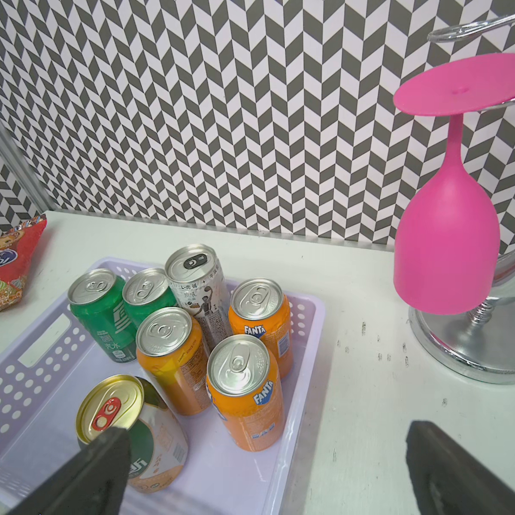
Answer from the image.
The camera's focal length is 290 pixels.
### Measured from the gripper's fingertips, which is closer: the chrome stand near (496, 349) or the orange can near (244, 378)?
orange can

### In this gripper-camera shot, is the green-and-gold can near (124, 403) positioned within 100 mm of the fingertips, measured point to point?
nope

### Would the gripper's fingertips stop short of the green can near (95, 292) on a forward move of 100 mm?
yep

